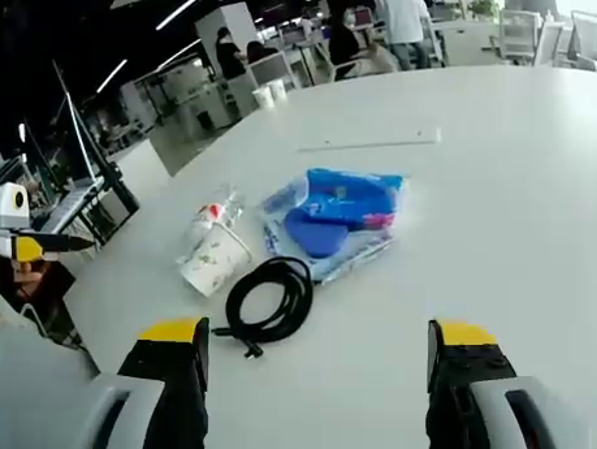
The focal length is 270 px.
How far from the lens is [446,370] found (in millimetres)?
69

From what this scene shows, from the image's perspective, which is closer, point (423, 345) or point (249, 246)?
point (423, 345)

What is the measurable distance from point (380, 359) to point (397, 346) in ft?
0.062

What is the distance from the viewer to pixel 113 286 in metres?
0.451

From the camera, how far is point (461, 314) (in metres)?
0.209

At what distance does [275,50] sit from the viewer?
2523 mm

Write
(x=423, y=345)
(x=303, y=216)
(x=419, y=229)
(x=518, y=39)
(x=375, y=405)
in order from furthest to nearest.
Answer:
(x=518, y=39) → (x=303, y=216) → (x=419, y=229) → (x=423, y=345) → (x=375, y=405)

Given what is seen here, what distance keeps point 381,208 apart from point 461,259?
4.57 inches

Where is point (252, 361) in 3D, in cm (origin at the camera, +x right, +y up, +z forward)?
(-4.8, -14.0, 25.4)

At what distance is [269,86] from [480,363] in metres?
1.186

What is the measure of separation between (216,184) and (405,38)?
7.694 feet

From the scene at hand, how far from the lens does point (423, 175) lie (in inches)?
14.88

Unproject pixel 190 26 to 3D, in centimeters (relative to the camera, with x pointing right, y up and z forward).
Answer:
(-239.6, 412.9, 439.7)

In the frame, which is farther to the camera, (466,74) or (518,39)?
(518,39)

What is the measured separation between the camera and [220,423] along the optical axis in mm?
205

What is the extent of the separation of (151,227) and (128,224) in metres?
0.149

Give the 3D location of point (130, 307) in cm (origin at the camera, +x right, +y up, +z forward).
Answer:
(-28.1, -14.4, 38.4)

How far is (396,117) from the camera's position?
0.563m

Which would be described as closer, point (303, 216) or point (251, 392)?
point (251, 392)

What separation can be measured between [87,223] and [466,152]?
1938 mm

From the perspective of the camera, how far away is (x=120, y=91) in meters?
4.242

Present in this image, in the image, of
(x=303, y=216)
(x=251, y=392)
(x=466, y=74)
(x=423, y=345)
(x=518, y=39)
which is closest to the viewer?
(x=423, y=345)

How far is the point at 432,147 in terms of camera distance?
1.389 feet
